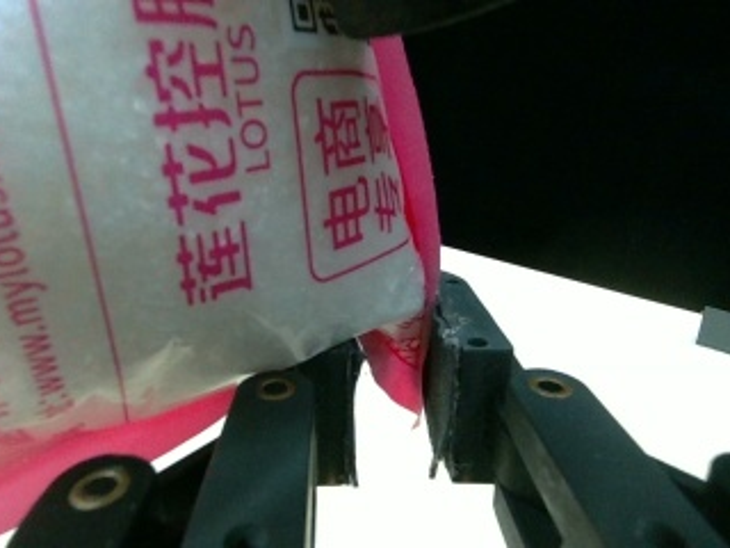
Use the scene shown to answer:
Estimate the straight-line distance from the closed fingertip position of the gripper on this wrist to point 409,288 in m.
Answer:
0.032

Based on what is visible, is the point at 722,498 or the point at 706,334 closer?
the point at 722,498

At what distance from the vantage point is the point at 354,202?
0.231 ft

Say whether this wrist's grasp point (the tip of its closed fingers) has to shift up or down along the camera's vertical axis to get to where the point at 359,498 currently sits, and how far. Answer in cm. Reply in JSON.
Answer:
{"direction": "down", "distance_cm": 7.4}

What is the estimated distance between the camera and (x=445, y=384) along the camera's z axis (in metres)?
0.081

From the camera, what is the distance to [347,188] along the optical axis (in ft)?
0.227

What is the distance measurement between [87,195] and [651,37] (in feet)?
1.320

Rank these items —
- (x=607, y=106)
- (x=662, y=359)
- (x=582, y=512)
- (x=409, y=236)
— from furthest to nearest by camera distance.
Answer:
(x=607, y=106) → (x=662, y=359) → (x=409, y=236) → (x=582, y=512)

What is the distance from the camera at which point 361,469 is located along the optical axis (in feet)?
0.627

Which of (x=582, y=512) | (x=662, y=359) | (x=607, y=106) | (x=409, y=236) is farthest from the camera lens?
(x=607, y=106)

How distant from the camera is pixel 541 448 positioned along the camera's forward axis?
61mm

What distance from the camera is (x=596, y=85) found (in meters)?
0.371

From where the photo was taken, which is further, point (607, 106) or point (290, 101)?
point (607, 106)

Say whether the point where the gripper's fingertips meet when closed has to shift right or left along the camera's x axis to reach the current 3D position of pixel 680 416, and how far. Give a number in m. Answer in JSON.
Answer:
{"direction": "right", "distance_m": 0.128}

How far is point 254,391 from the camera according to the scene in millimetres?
71

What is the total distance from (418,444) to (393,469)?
0.017 m

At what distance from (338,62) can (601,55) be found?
1.219 feet

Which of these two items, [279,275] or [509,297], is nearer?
[279,275]

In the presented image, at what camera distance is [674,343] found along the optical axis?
0.817 ft

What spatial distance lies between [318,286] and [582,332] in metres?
0.223

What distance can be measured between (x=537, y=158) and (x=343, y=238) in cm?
37.5

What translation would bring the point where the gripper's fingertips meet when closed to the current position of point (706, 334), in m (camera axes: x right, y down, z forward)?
(0.165, 0.022, 0.138)

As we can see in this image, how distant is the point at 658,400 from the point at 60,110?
0.801ft

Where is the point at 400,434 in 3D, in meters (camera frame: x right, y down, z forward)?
(0.014, 0.067, 0.207)

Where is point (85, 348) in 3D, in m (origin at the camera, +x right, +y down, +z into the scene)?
(-0.035, 0.009, 0.060)

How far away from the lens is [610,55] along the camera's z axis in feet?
1.184

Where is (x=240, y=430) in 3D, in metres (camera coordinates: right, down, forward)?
(-0.016, 0.020, 0.063)
